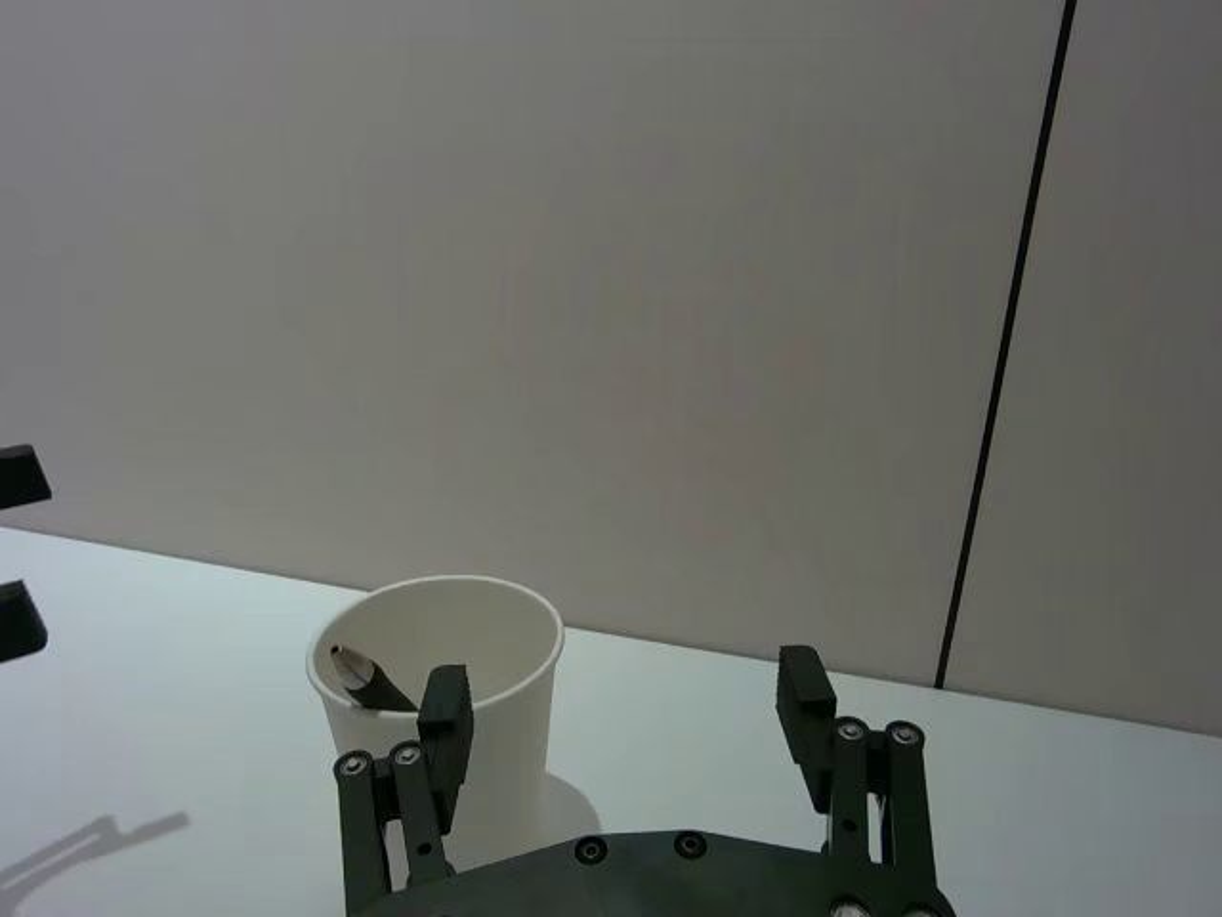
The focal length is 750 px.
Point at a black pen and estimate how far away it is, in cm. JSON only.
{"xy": [363, 677], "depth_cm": 22.1}
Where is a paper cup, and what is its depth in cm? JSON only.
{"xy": [489, 625], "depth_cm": 30.5}
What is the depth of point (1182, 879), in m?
0.305
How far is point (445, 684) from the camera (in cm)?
15.4
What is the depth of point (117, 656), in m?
0.442
